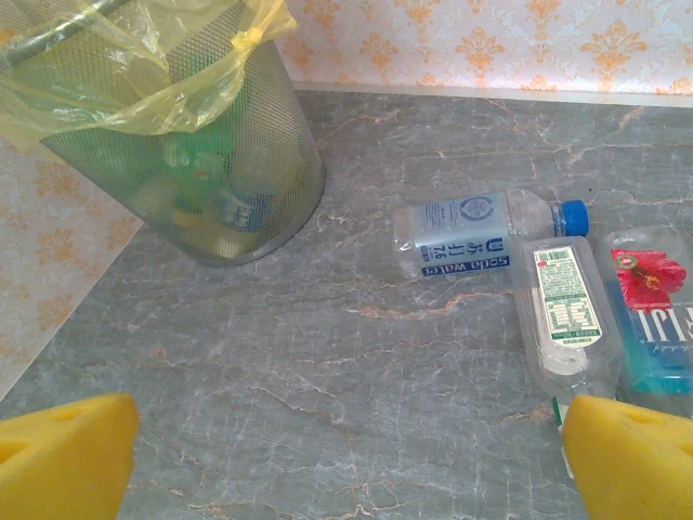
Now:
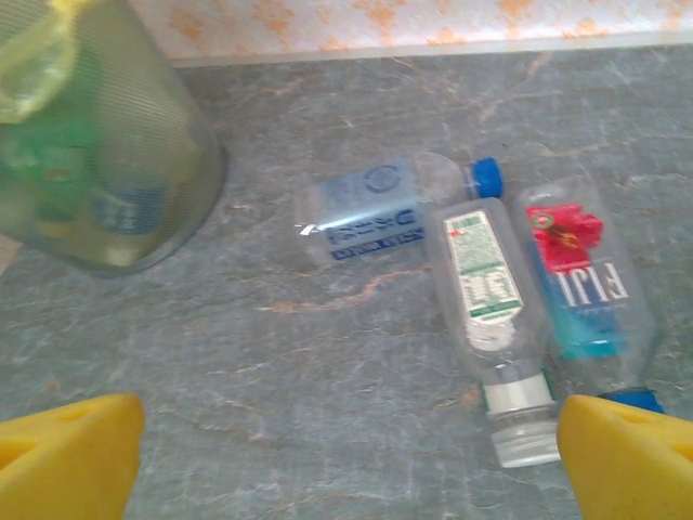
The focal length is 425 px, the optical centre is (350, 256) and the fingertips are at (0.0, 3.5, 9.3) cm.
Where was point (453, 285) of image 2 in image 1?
[536, 309]
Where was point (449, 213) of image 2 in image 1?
[537, 246]
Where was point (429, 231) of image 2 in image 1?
[515, 259]
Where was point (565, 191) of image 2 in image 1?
[650, 238]
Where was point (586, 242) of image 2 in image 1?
[668, 286]
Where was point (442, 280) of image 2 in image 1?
[524, 304]
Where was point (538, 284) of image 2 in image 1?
[617, 318]
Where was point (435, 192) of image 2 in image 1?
[525, 225]
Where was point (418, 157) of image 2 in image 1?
[510, 192]
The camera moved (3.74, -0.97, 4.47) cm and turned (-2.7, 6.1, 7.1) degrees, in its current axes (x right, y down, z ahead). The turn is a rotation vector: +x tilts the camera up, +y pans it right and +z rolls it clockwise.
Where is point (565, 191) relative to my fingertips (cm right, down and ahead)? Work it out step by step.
Match in image 1: (650, 238)
Lens distortion: small, but the point shifts too little to triangulate reliably
Depth ≈ 28.0 cm
Right of the camera = (x - centre x) × depth / focal length = (565 - 350) × 28.0 / 425 = 14.2 cm
Down from the camera = (y - centre y) × depth / focal length = (191 - 256) × 28.0 / 425 = -4.3 cm
Offset = (right, down, depth) - fingertips = (14.2, -4.3, 28.0) - (0.0, 3.5, 9.3) = (14.2, -7.8, 18.7) cm
Between the fingers? no
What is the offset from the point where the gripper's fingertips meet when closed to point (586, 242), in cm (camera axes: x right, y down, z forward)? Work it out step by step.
Match in image 1: (668, 286)
Lens distortion: small, but the point shifts too little to triangulate reliably
Depth ≈ 25.6 cm
Right of the camera = (x - centre x) × depth / focal length = (586 - 350) × 25.6 / 425 = 14.2 cm
Down from the camera = (y - centre y) × depth / focal length = (242 - 256) × 25.6 / 425 = -0.8 cm
Offset = (right, down, depth) - fingertips = (14.2, -0.8, 25.6) - (0.0, 3.5, 9.3) = (14.2, -4.3, 16.3) cm
Between the fingers? no
